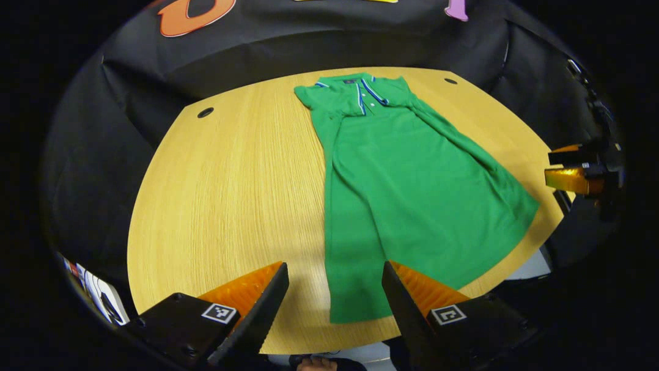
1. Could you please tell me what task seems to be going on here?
A garment seems to be being handled with grippers, perhaps to fold it.
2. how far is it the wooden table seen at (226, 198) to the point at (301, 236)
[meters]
0.135 meters
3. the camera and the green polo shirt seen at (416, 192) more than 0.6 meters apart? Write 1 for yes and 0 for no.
0
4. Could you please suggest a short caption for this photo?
Green shirt on a wooden table
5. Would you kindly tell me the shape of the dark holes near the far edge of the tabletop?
Round or oval
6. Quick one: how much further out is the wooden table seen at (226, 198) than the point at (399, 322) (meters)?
0.177 meters
